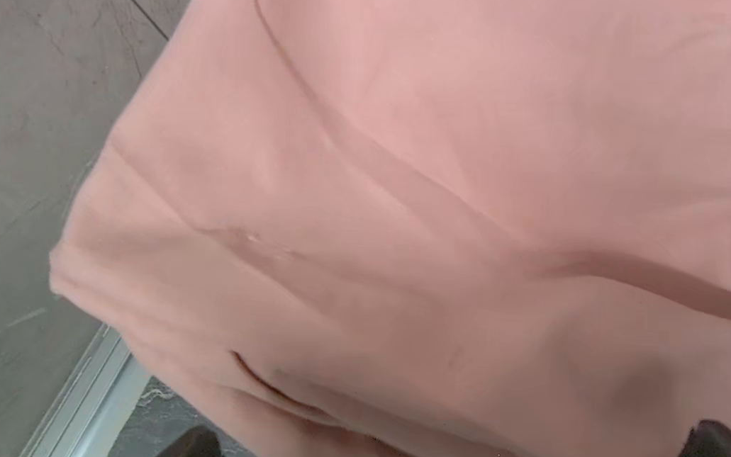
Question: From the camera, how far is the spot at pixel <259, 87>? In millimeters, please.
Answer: 159 mm

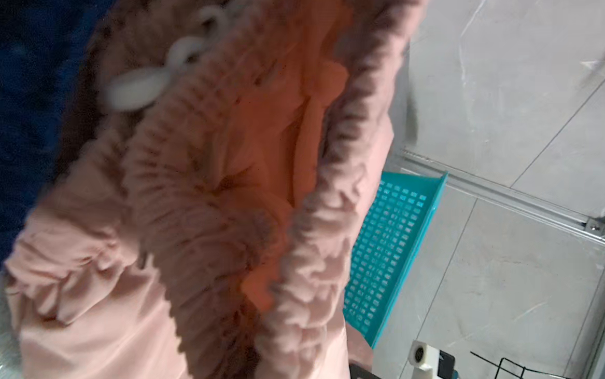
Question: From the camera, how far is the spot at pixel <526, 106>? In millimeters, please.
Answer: 578 mm

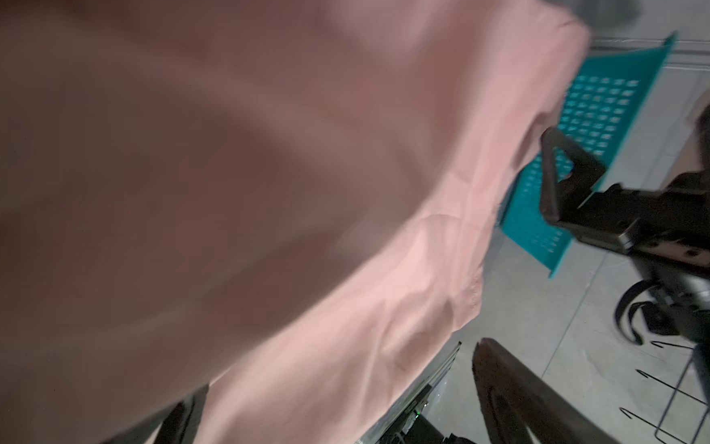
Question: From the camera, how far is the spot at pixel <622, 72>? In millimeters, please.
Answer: 347 mm

